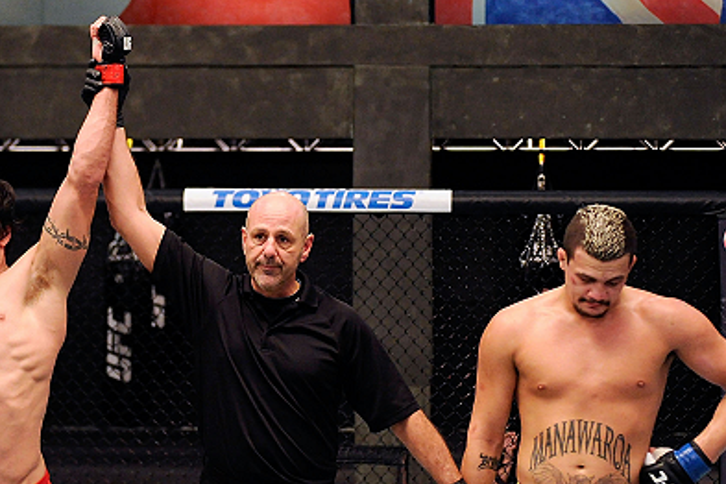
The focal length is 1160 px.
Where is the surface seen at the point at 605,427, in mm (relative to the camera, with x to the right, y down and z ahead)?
(704, 539, 3388)

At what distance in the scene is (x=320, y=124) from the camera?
7.16 metres

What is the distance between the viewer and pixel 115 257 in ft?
29.2

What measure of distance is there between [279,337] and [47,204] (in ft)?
8.26

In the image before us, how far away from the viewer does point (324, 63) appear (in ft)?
23.5

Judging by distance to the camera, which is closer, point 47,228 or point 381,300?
point 47,228

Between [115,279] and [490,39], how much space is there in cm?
364

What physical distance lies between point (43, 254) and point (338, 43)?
162 inches

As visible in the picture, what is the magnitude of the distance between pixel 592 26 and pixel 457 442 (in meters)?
3.47

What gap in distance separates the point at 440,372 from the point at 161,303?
2332mm

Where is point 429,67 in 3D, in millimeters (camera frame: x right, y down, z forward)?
(410, -1078, 7130)

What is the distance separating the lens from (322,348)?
3262 millimetres

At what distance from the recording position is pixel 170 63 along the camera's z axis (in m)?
7.23

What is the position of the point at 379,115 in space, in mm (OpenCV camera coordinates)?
(103, -782, 7146)

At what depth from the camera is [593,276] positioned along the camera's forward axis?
3268mm

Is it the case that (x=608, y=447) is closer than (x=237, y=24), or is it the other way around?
(x=608, y=447)

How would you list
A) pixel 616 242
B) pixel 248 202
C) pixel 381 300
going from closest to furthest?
1. pixel 616 242
2. pixel 248 202
3. pixel 381 300

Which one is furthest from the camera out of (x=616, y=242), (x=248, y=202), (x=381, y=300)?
(x=381, y=300)

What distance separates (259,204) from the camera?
318cm

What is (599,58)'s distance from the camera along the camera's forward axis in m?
7.10

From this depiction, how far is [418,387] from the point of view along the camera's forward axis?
268 inches

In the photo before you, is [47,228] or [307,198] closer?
[47,228]

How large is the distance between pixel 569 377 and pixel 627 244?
449 millimetres
